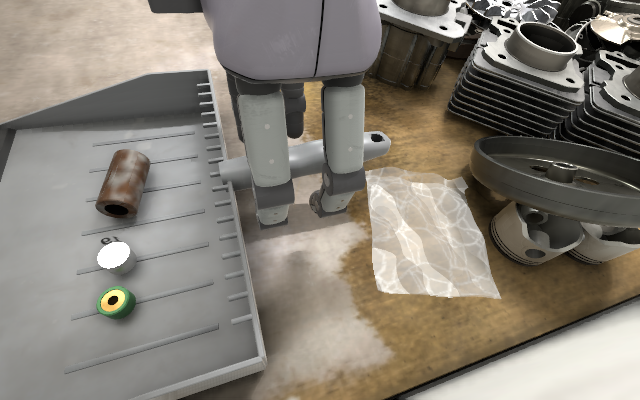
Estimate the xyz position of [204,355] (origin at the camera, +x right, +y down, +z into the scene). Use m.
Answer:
(-0.071, 0.096, 0.180)

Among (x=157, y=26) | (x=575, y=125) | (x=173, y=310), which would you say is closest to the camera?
(x=173, y=310)

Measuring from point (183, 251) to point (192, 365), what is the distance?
0.08 m

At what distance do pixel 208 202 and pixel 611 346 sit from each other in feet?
0.83

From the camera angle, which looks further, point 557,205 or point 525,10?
point 525,10

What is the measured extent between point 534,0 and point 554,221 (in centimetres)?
32.5

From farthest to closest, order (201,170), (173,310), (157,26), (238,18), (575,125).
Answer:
(157,26), (575,125), (201,170), (173,310), (238,18)

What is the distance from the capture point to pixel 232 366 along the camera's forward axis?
140mm

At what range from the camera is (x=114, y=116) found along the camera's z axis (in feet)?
0.90

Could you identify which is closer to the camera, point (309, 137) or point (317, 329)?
point (317, 329)

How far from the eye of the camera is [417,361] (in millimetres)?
195

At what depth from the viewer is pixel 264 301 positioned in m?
0.20

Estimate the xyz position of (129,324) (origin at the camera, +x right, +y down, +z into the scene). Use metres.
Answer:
(-0.120, 0.078, 0.184)

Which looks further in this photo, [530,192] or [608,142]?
[608,142]

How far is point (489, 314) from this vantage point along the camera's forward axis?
0.22 m

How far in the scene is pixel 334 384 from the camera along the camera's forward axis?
0.18 meters

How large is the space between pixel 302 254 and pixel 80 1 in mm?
463

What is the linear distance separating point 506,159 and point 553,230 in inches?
3.54

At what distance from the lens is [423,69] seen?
347 millimetres

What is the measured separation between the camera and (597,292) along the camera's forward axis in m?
0.24

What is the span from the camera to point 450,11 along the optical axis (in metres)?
0.31

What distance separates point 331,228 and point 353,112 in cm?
13.1

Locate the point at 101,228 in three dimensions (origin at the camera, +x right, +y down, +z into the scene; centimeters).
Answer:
(-16.1, 2.1, 21.6)
